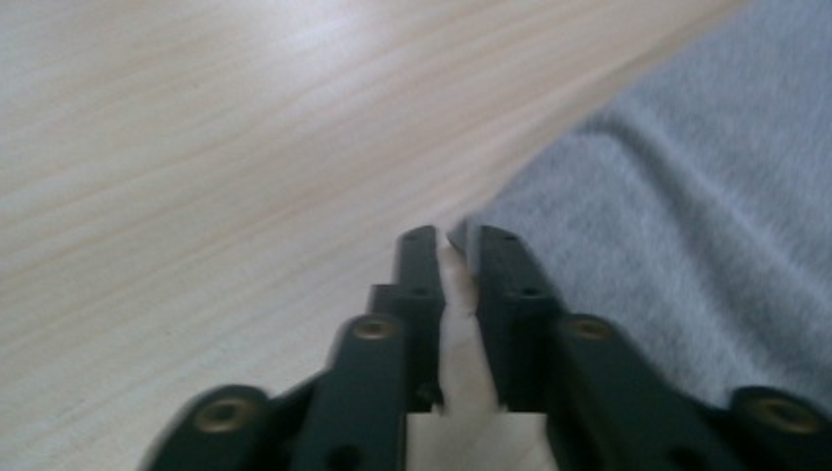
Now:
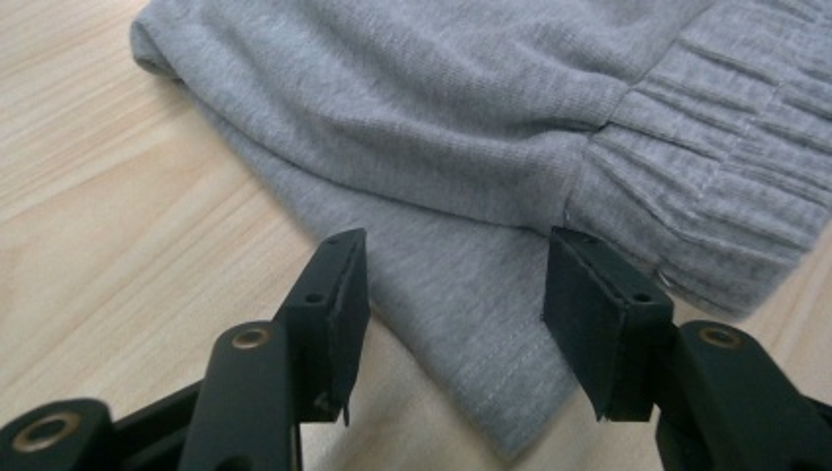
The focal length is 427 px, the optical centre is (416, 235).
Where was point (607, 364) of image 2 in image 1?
on the gripper
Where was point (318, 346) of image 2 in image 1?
on the gripper
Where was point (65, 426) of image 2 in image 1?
on the gripper
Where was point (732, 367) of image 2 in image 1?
on the gripper
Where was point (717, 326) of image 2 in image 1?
on the gripper
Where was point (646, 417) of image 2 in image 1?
on the gripper
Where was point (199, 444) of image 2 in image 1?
on the gripper
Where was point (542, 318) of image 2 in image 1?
on the gripper
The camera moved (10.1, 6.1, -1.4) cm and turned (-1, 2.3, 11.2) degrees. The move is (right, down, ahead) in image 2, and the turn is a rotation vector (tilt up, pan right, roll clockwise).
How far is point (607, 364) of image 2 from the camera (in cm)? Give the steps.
Match in image 1: it moves with the camera, so can't triangulate
Estimated depth ≈ 6.8 cm
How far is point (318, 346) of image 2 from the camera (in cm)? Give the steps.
Match in image 1: it moves with the camera, so can't triangulate
Estimated depth ≈ 6.8 cm
